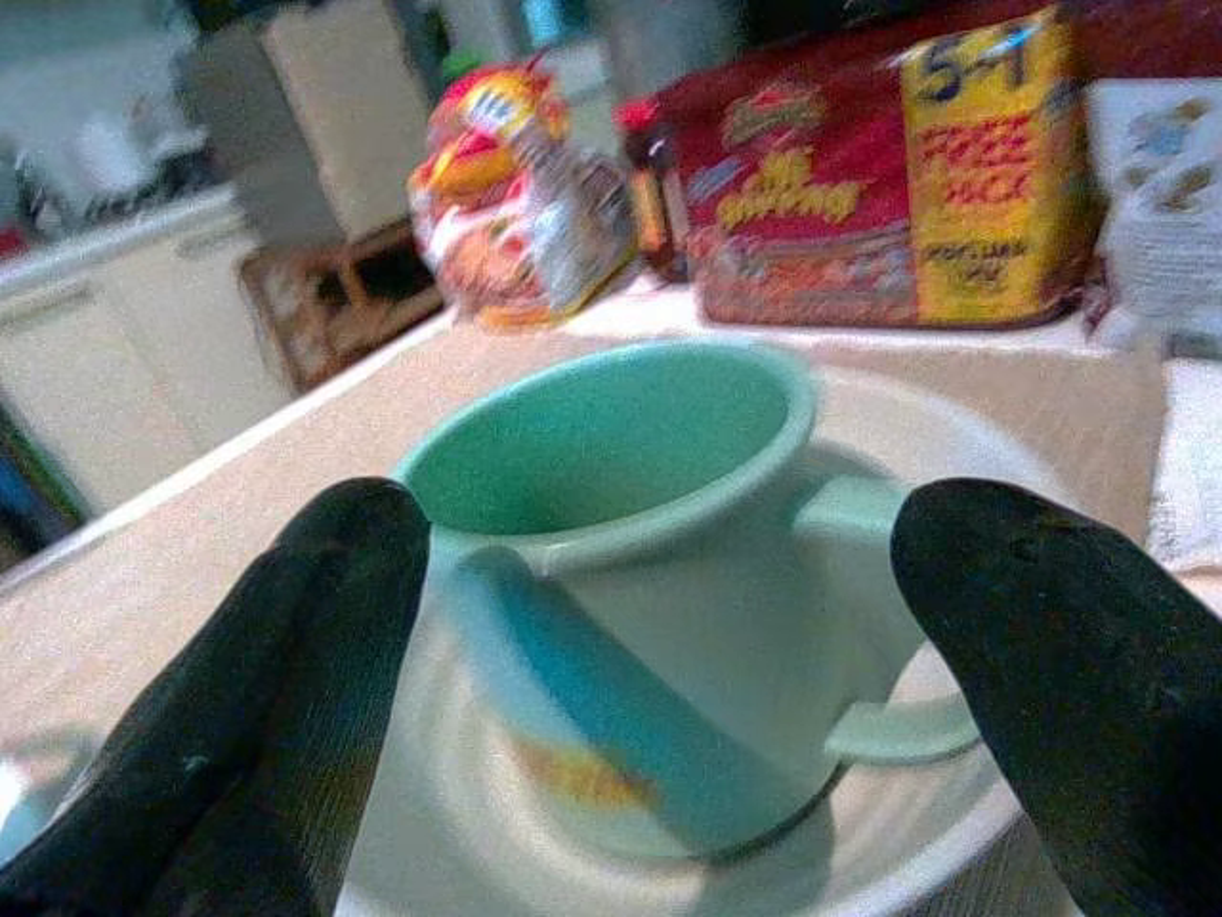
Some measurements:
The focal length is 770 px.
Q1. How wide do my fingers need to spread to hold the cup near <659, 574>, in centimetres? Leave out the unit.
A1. 7.9

